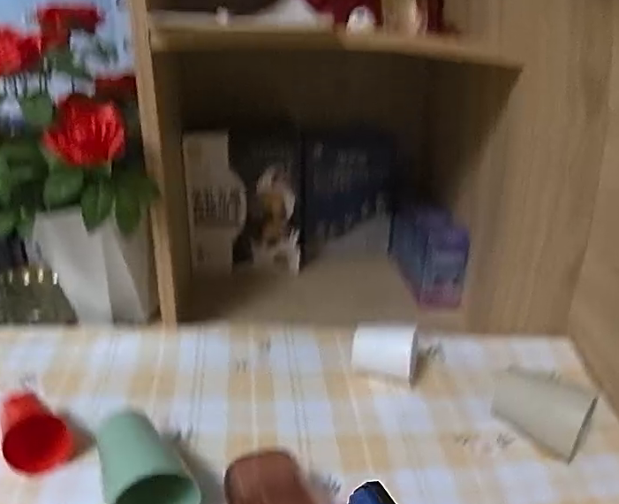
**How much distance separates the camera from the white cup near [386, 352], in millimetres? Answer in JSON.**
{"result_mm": 567}

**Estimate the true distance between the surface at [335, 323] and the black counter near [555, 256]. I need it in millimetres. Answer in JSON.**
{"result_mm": null}

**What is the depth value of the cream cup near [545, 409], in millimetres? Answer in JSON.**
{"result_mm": 492}

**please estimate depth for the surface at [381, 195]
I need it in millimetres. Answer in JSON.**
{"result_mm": 915}

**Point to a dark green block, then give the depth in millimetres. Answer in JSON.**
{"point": null, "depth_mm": null}

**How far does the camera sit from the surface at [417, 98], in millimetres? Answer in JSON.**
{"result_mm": 926}

